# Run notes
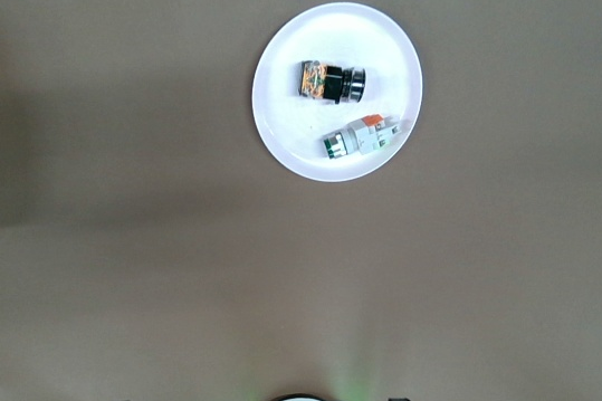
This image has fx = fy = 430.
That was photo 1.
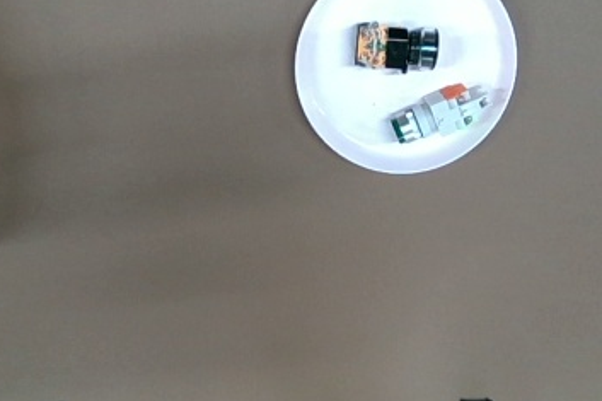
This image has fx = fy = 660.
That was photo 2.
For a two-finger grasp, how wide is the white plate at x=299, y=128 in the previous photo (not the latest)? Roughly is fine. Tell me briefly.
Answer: My estimate is 18 cm.
